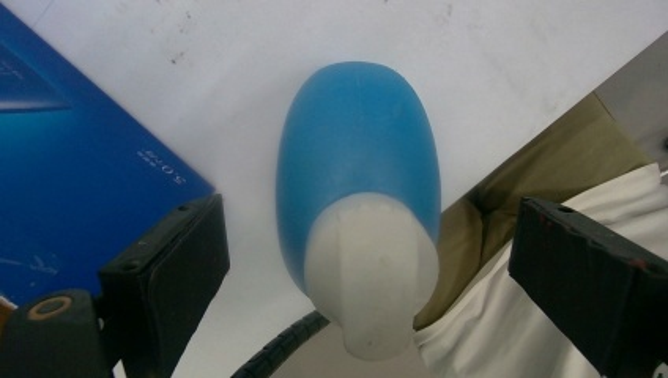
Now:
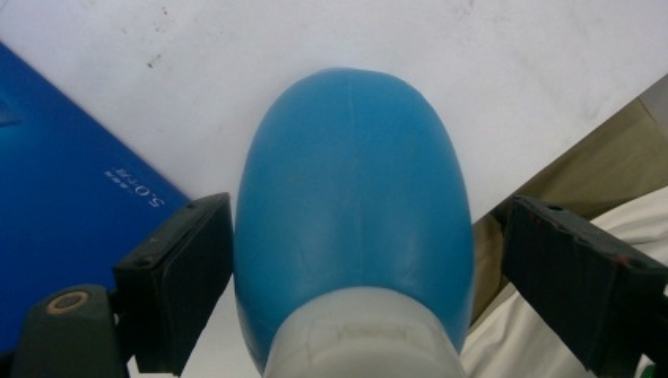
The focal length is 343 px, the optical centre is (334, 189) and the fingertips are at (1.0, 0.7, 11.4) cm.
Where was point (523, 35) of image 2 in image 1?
[493, 40]
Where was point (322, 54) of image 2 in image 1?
[324, 54]
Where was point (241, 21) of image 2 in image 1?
[255, 24]
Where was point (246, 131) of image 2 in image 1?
[258, 120]
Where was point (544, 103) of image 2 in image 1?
[511, 98]
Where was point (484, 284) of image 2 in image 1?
[463, 264]
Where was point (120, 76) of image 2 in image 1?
[147, 70]
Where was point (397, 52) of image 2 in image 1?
[388, 53]
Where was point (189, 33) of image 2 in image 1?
[209, 34]
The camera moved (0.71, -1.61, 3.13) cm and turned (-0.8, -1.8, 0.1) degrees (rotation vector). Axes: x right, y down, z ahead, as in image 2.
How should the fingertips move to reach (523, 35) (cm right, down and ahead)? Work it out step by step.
In image 1: (493, 40)
Lens distortion: small
Corrected for the turn = (493, 40) rotated by (0.8, 1.8, -0.1) degrees = (507, 32)
Disparity in x = 507 - 523 = -16 px
Pixels from centre = 507 - 334 = 173 px
Depth = (focal length * move right - pixels from centre * move ahead) / disparity = (343 * 0.71 - 173 * 3.13) / (-16) = (243.53 - 541.49) / (-16) = -297.96 / (-16) = 18.6 cm
Right of the camera ~ 10.4 cm
Down from the camera ~ -8.5 cm
Offset = (right, down, depth) - fingertips = (10.4, -8.5, 18.6) - (1.0, 0.7, 11.4) = (9.4, -9.2, 7.2) cm
If I closed now, would that point be between the fingertips? no
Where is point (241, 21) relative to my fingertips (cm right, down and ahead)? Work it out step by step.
In image 1: (255, 24)
Lens distortion: small
Corrected for the turn = (255, 24) rotated by (0.8, 1.8, -0.1) degrees = (265, 19)
Disparity in x = 265 - 241 = 24 px
Pixels from centre = 265 - 334 = -69 px
Depth = (focal length * move right - pixels from centre * move ahead) / disparity = (343 * 0.71 - (-69) * 3.13) / 24 = (243.53 - (-215.97)) / 24 = 459.5 / 24 = 19.1 cm
Right of the camera = (x - centre x) * depth / focal length = (241 - 334) * 19.1 / 343 = -5.2 cm
Down from the camera = (y - centre y) * depth / focal length = (21 - 189) * 19.1 / 343 = -9.4 cm
Offset = (right, down, depth) - fingertips = (-5.2, -9.4, 19.1) - (1.0, 0.7, 11.4) = (-6.2, -10.1, 7.7) cm
If I closed now, would that point be between the fingertips? no
